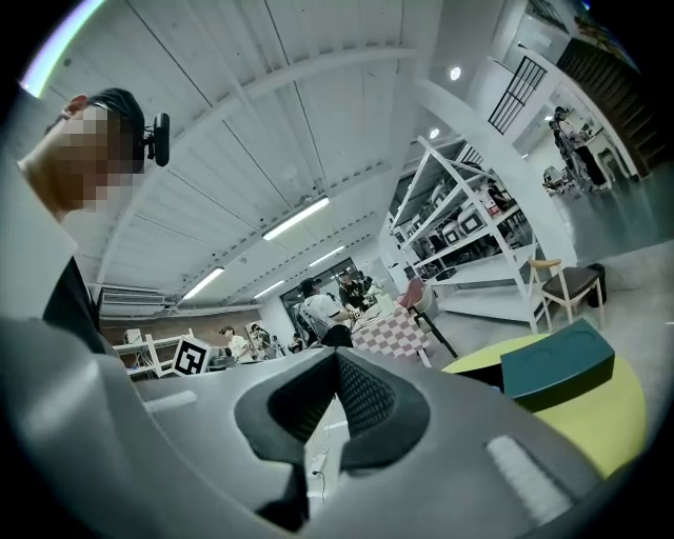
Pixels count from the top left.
<question>how far the spot at (421, 308) from the spot at (368, 185)
I need it in centimetres.</question>
<answer>254</answer>
<question>Using depth, how far is the spot at (347, 235) from the spot at (259, 202), in centimetres?</question>
<answer>284</answer>
<question>i need the depth for the spot at (205, 180)
I need it in centimetres.</question>
<answer>134</answer>
<question>quick q: the spot at (259, 202) under 300 cm from the cam?</question>
<answer>yes</answer>
<question>How far into the scene is the spot at (368, 185), counting from the camera, in centimetres?</question>
<answer>301</answer>
